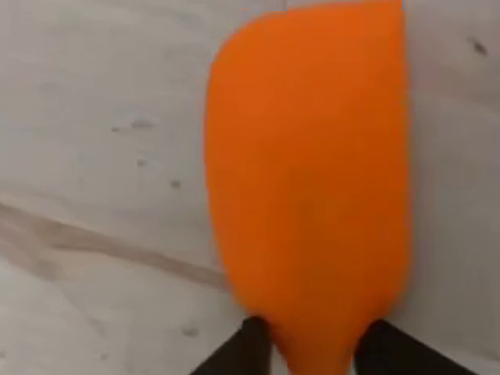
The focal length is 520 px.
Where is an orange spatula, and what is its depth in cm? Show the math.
Pixel: (311, 150)
Edge pixels: (225, 267), (410, 262)
Span in the image = sqrt((410 - 225)^2 + (267 - 262)^2) = 185 px
Physical span: about 3.7 cm
Depth = focal length * physical span / span in the image = 520 * 3.7 / 185 = 10.4 cm
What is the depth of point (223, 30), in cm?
10.1
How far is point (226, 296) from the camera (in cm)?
11.3
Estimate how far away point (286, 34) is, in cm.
9.8
